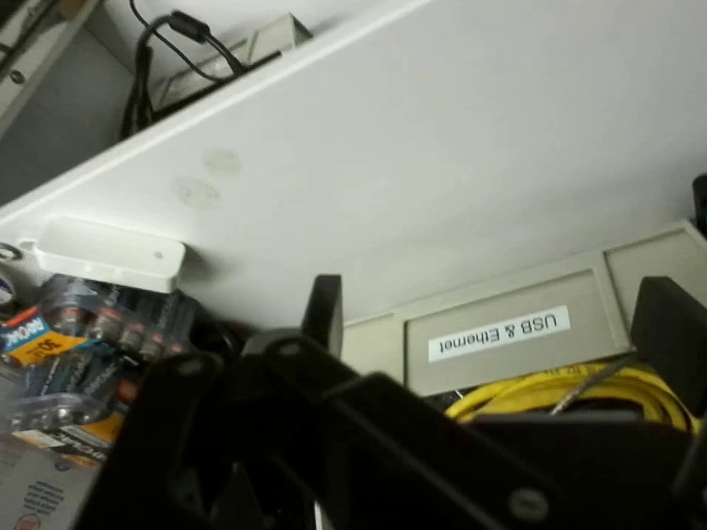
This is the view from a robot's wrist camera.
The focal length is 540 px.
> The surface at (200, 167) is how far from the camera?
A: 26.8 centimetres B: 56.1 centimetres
A
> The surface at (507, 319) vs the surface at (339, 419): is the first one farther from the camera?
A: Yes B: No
A
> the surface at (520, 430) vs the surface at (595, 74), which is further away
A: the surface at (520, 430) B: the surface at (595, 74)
B
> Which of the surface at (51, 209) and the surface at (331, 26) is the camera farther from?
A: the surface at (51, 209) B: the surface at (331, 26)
B
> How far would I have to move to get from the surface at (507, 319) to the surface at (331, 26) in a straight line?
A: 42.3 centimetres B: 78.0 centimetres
A
